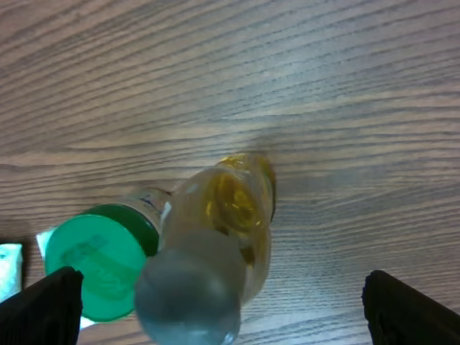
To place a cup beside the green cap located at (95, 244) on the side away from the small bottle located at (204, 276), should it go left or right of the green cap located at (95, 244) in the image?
left

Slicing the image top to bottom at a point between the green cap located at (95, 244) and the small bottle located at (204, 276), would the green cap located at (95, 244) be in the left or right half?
left

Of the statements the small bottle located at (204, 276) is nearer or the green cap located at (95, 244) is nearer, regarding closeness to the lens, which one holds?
the small bottle is nearer

